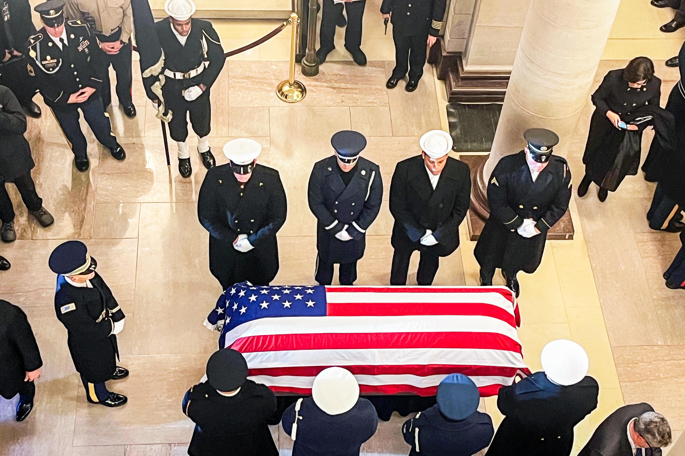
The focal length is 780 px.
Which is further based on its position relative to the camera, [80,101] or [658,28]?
[658,28]

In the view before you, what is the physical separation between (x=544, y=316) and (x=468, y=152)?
1548 millimetres

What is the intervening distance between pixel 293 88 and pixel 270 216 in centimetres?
229

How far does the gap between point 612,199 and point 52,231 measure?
4094 mm

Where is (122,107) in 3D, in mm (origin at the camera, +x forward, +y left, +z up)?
(6191, 1740, 956)

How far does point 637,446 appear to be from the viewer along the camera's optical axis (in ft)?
11.6

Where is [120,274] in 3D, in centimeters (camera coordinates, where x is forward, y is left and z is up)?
(525, 149, -31)

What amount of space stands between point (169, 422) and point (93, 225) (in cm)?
164

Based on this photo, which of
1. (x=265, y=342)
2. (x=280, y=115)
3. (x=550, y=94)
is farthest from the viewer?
(x=280, y=115)

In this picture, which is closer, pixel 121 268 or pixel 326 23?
pixel 121 268

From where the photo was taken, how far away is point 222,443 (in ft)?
12.4

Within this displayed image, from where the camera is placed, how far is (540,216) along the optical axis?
4.69m

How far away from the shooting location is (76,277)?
150 inches

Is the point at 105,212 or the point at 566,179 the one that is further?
the point at 105,212

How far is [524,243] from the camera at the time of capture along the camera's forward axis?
15.8 ft

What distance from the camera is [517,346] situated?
4.19 meters

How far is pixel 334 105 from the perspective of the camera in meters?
6.40

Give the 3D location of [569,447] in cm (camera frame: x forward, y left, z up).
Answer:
(409, -118, -115)

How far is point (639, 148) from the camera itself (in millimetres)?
5343

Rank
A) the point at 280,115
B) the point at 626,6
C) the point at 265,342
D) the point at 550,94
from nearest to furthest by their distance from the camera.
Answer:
the point at 265,342 → the point at 550,94 → the point at 280,115 → the point at 626,6

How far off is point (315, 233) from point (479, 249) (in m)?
1.19

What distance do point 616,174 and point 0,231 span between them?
429cm

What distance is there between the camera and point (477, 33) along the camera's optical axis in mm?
6142
